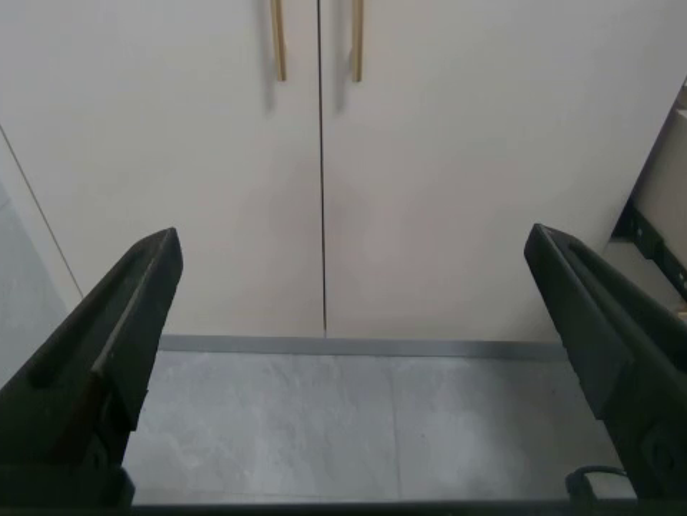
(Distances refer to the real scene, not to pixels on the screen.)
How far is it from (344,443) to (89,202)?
0.546m

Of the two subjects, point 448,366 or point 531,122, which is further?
point 448,366

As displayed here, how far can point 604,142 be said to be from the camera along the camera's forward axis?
1.902 ft

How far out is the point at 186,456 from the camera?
29.86 inches

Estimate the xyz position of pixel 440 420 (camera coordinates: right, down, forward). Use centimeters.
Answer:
(17.0, 28.2, 81.3)

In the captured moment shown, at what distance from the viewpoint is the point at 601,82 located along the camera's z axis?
53.2 centimetres

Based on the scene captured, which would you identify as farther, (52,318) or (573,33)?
(52,318)

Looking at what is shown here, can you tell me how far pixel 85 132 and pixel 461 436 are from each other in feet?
2.395

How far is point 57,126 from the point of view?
56.3 cm

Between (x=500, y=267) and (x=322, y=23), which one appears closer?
(x=322, y=23)

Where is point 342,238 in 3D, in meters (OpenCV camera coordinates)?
(0.001, -0.028, 0.677)

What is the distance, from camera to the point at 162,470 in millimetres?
741

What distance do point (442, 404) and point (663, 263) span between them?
16.34 inches

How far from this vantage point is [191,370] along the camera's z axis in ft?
2.868

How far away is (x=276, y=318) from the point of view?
0.784m

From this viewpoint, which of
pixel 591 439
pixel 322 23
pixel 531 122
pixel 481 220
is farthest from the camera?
pixel 591 439

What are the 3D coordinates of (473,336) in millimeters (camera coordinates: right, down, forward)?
(224, 134, 809)

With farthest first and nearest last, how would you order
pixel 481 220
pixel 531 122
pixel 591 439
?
pixel 591 439, pixel 481 220, pixel 531 122

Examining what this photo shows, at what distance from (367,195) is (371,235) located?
0.222 feet

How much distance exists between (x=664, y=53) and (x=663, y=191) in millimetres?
164

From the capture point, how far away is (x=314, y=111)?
554mm

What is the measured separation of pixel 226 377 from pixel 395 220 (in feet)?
1.486

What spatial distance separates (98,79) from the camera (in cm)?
52.6
